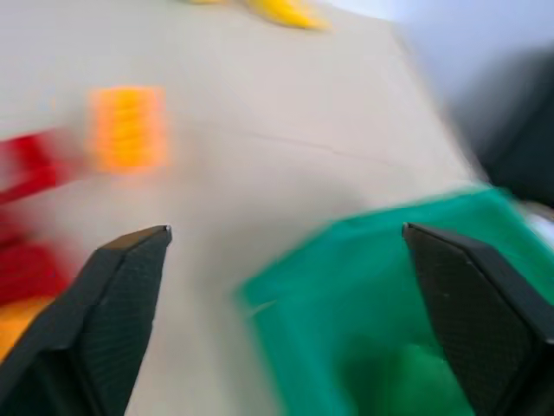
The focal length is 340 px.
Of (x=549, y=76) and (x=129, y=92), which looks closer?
(x=129, y=92)

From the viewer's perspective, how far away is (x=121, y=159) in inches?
9.44

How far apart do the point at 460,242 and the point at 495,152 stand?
3.073ft

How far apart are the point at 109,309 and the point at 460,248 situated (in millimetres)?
74

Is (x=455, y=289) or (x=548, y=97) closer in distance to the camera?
(x=455, y=289)

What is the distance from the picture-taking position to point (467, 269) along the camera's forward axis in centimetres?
7.1

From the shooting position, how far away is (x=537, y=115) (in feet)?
2.595

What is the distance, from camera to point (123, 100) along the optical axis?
254 mm

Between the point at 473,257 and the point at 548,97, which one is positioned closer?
the point at 473,257

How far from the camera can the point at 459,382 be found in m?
0.073

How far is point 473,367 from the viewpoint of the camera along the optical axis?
0.231ft

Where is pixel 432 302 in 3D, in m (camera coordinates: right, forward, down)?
(0.041, 0.086, 0.024)

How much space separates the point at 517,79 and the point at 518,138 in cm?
15.3

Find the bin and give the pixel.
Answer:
(390, 286)

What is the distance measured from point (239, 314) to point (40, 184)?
0.157m

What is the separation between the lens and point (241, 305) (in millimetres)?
210

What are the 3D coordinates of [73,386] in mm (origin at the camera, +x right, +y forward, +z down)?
(-35, 59, 31)

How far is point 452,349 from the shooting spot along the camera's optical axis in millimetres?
77
